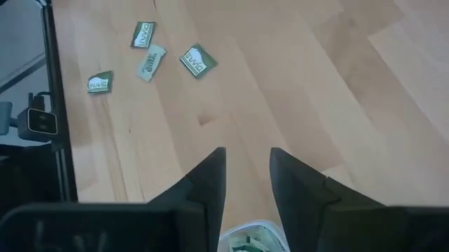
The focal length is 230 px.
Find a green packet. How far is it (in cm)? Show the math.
Location: (198, 61)
Endpoints: (189, 69), (206, 53)
Apparent span = sqrt((206 - 189)**2 + (69 - 53)**2) = 23 px
Physical span ~ 3.5 cm
Depth = focal length * physical span / apparent span = 230 * 3.5 / 23 = 35.0 cm
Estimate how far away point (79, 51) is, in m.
0.437
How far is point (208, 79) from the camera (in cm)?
32.9
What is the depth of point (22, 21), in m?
0.521
